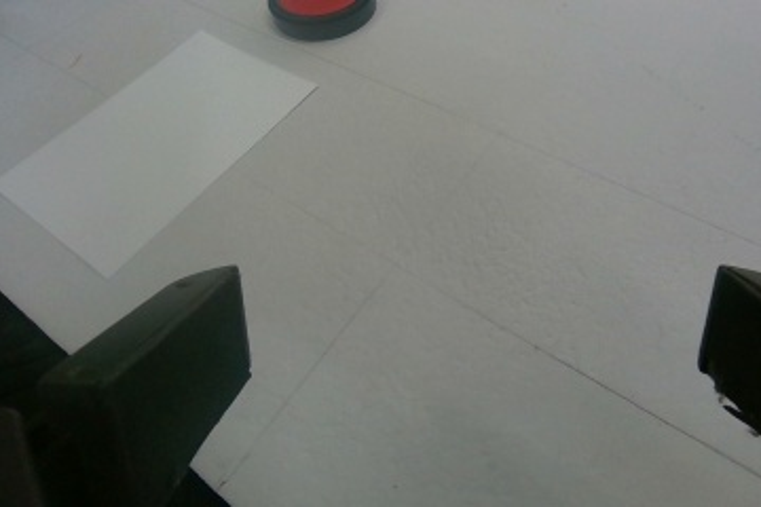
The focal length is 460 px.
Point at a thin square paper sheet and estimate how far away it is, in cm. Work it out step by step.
Location: (115, 176)
Opposite edges: (50, 231), (244, 53)
Span in the image = √((244 − 50)² + (231 − 53)²) = 263 px
Actual span ≈ 14.7 cm
Distance = focal length × actual span / span in the image = 460 × 14.7 / 263 = 25.7 cm
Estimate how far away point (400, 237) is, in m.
0.211
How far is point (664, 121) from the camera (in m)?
0.237
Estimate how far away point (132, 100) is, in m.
0.270
